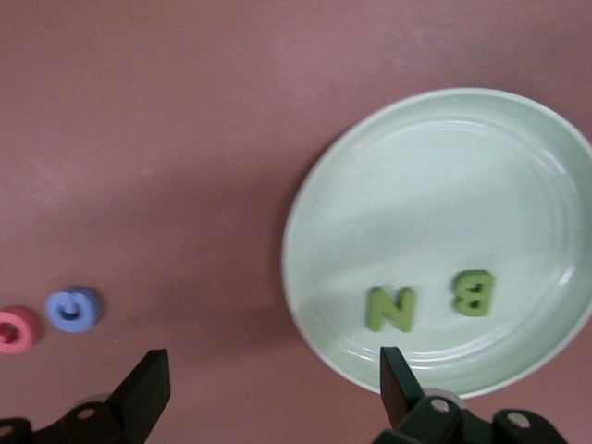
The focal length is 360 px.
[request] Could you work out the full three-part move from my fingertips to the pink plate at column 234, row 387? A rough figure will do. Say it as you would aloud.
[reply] no pink plate visible
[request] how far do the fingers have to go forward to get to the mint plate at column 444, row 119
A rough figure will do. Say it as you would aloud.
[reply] six centimetres
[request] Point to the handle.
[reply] not in the image
